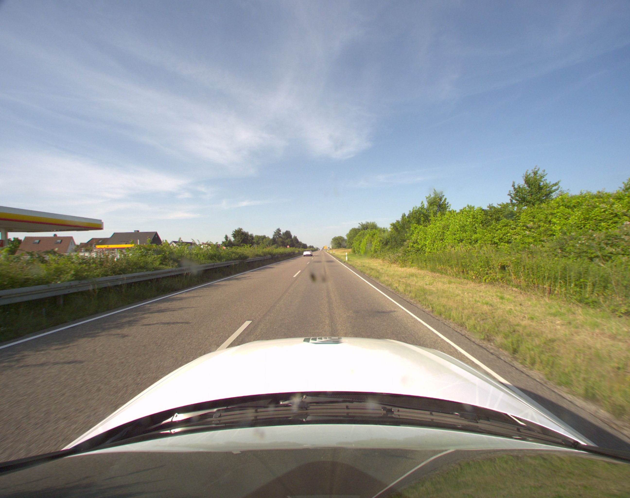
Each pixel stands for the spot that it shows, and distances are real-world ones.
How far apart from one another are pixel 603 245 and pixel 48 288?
16.3 metres

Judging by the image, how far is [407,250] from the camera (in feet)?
71.2

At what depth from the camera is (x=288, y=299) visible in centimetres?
724

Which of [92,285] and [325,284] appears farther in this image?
[325,284]

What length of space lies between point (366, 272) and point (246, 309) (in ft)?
34.5

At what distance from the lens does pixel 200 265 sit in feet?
40.5

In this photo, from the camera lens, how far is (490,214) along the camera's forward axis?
49.5 feet

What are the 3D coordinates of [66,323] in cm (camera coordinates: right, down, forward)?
(-539, 160, 502)

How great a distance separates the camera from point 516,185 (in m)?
16.2

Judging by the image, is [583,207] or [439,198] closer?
[583,207]

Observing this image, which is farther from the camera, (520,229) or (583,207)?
(520,229)

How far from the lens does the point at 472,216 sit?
16.0 m

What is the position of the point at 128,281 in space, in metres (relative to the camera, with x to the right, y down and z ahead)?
(-6.31, 1.10, 7.80)

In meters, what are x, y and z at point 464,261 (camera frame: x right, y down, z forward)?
(6.98, 0.63, 11.35)

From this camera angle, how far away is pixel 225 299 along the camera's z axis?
728cm

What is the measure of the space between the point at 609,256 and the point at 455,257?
5663mm

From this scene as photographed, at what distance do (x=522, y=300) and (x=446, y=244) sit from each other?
11.9 m

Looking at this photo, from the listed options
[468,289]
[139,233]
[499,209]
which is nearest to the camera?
[468,289]

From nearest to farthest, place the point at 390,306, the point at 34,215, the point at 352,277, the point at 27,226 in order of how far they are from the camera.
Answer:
the point at 390,306 < the point at 352,277 < the point at 34,215 < the point at 27,226

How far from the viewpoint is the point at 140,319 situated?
209 inches

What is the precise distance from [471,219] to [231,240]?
66631 millimetres

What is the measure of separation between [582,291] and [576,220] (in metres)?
5.97

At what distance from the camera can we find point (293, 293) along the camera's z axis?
27.2 feet
